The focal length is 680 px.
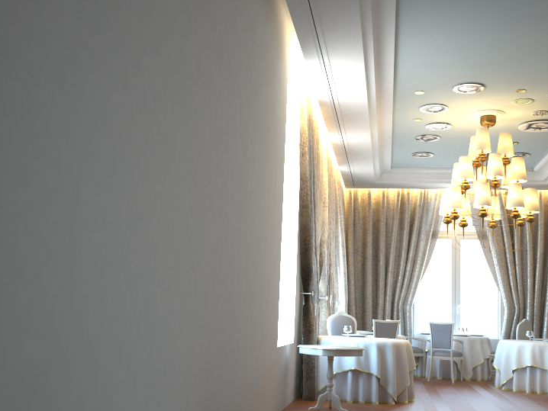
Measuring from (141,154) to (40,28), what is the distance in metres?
1.05

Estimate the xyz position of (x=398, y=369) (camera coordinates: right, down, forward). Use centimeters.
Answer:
(171, 225, 918)

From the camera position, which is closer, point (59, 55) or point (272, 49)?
point (59, 55)

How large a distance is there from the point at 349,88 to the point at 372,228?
7193 mm

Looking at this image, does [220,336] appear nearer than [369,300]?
Yes

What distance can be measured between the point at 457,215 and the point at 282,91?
12.4 feet

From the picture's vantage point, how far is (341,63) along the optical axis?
312 inches

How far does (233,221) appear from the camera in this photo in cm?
532

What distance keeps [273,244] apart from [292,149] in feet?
8.00

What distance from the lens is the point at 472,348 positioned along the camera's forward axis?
13.1 meters

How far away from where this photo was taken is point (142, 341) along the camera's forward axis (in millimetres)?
3371

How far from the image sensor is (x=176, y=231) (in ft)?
12.8

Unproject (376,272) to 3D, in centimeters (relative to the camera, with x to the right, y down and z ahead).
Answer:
(234, 153, 1534)

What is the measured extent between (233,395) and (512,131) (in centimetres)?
787

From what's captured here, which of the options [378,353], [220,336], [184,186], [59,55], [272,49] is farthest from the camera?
[378,353]

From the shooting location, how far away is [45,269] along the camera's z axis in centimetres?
241

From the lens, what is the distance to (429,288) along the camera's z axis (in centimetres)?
2159

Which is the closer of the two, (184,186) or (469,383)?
(184,186)

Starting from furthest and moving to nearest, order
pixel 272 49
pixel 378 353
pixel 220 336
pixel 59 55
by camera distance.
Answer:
pixel 378 353 > pixel 272 49 > pixel 220 336 > pixel 59 55

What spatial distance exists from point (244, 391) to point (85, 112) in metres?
3.71

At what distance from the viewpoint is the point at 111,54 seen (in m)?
2.98

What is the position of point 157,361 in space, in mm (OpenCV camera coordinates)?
(-623, 834, 3599)

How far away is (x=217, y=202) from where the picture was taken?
4.82 metres
